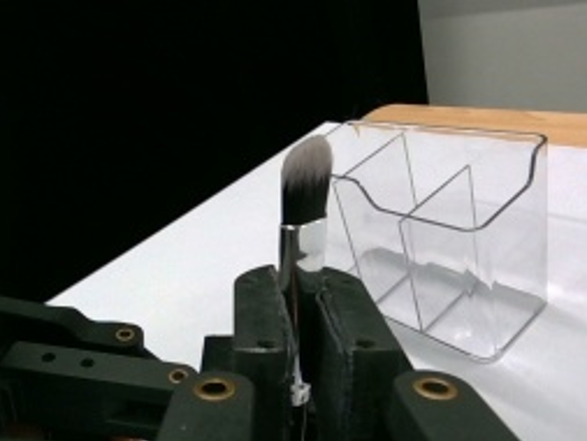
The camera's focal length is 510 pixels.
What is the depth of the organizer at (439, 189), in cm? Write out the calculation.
Physical size ≈ 11.7 cm
Opposite edges: (437, 128), (437, 340)
Size in pixels = 340 - 128 = 212 px
Depth = focal length × physical size / size in pixels = 510 × 11.7 / 212 = 28.1 cm
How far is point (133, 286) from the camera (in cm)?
45.5
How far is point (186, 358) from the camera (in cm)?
34.9
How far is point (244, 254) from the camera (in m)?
0.435
